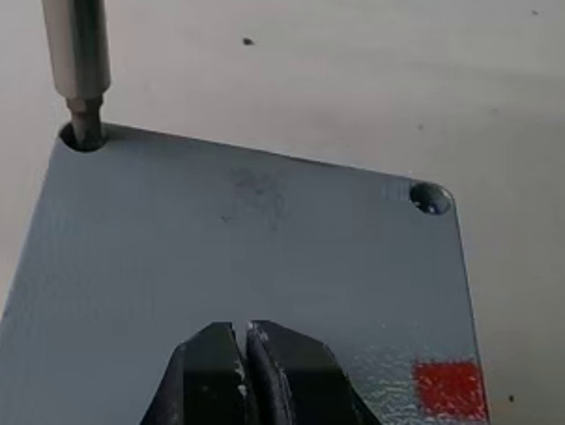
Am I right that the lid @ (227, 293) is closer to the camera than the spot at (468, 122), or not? yes
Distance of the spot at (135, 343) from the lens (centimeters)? I'd estimate 10.4 centimeters.
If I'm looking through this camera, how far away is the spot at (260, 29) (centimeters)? Estimated at 25.2 centimeters.
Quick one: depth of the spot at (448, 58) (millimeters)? About 265 millimeters.
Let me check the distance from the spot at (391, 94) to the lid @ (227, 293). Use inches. That's roughly 5.8 inches.
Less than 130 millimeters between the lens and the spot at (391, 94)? no
